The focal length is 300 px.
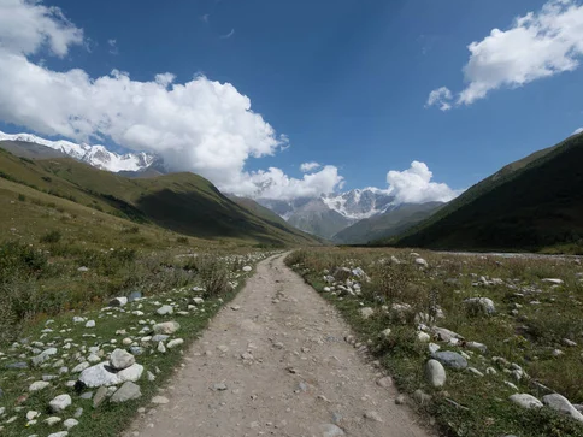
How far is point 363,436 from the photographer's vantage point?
483 centimetres

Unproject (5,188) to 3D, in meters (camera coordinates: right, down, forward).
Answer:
(-39.94, -4.10, 40.69)

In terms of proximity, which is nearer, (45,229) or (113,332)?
(113,332)

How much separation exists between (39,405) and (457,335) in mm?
9520

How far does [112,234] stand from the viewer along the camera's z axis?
34426 millimetres

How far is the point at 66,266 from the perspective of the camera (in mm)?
16933

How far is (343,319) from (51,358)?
27.5 feet

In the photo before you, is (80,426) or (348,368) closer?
(80,426)

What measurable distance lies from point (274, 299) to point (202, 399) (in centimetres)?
814

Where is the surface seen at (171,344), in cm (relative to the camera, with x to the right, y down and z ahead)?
(-298, 315, 731)

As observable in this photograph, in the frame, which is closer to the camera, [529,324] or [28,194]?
[529,324]

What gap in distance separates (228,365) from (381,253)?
2551 centimetres

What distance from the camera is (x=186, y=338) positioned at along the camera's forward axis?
7873mm

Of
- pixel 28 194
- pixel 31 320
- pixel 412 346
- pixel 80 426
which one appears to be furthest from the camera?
pixel 28 194

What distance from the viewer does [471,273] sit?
56.9ft

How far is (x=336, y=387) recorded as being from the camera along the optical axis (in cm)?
633

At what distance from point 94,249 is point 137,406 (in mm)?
21650

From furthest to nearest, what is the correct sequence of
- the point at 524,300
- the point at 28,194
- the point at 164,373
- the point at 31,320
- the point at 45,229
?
the point at 28,194 > the point at 45,229 > the point at 524,300 > the point at 31,320 > the point at 164,373

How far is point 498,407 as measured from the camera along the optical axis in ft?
17.2

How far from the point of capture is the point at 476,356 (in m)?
7.25

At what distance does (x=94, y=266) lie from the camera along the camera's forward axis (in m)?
18.1

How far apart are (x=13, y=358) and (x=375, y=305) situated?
10.7 m

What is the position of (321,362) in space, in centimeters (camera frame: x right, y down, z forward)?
(71, 357, 738)
